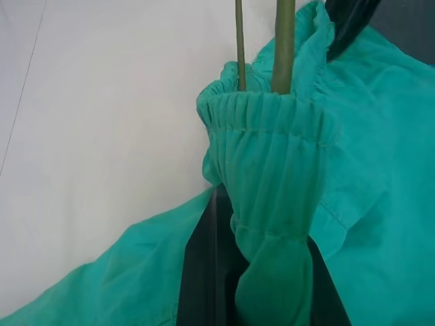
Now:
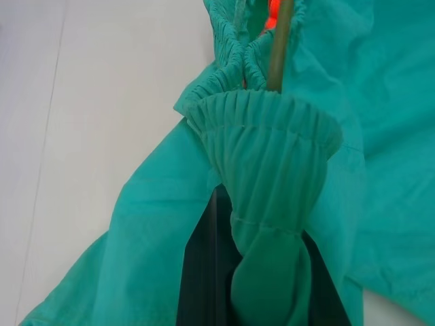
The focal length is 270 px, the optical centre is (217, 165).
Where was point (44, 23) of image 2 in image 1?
[12, 43]
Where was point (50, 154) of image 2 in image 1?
[13, 168]
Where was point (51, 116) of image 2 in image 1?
[17, 131]
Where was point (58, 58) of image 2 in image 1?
[27, 77]
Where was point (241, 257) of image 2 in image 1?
on the gripper
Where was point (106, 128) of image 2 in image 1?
[77, 144]
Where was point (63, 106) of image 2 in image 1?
[30, 123]
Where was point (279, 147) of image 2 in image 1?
moved
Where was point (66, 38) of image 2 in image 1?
[37, 59]
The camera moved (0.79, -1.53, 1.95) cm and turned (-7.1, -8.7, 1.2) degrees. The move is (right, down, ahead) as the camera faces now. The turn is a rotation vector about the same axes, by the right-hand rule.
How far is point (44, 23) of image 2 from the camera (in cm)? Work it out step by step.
In image 1: (12, 43)
Lens distortion: small
Without the rotation = (12, 43) rotated by (7.1, 8.7, -1.2) degrees = (58, 19)
Shift in x = 58 - 44 = 14 px
Pixels from centre = 58 - 217 = -159 px
Depth = (focal length · move right - pixels from centre · move ahead) / shift = (270 · 0.79 - (-159) · 1.95) / 14 = (213.3 - (-310.05)) / 14 = 523.35 / 14 = 37.4 cm
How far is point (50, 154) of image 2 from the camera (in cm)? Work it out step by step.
In image 1: (13, 168)
Lens distortion: small
Without the rotation = (13, 168) rotated by (7.1, 8.7, -1.2) degrees = (70, 139)
Shift in x = 70 - 50 = 20 px
Pixels from centre = 70 - 217 = -147 px
Depth = (focal length · move right - pixels from centre · move ahead) / shift = (270 · 0.79 - (-147) · 1.95) / 20 = (213.3 - (-286.65)) / 20 = 499.95 / 20 = 25.0 cm
